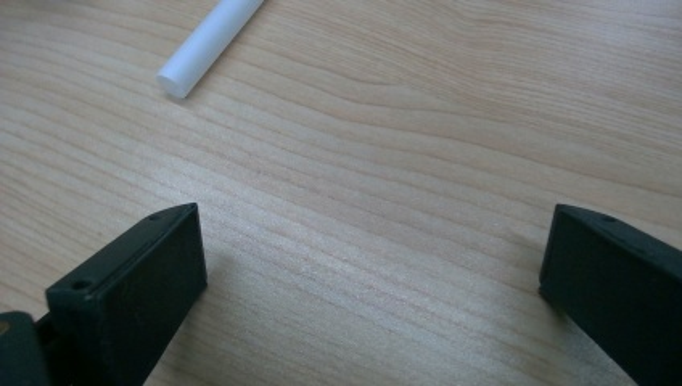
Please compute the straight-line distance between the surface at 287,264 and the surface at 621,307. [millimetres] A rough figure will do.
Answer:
78 mm.
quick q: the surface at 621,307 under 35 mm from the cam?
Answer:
No.
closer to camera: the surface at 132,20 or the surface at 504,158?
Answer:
The surface at 504,158.
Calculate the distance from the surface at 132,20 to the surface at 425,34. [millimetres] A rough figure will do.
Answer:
123 mm.
